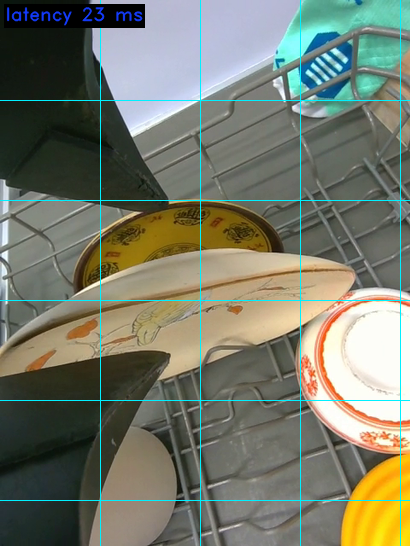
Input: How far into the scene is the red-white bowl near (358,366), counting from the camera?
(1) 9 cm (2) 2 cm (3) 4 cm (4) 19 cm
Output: (4)
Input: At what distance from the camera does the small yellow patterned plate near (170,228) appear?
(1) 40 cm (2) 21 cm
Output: (2)
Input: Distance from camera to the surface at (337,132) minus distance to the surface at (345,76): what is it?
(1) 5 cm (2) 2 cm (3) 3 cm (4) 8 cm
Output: (1)
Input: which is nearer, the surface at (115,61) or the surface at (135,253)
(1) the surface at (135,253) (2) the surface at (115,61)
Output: (1)
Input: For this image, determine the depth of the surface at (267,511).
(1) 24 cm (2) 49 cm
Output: (1)
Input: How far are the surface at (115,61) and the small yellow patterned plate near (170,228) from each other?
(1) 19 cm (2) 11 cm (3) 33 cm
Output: (3)
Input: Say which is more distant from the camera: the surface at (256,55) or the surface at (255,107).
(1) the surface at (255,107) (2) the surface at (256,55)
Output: (2)
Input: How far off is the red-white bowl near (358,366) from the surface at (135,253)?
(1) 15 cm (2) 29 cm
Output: (1)
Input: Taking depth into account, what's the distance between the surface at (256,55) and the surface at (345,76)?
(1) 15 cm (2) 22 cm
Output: (2)
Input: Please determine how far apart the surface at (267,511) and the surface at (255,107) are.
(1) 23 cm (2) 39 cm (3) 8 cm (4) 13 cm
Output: (2)
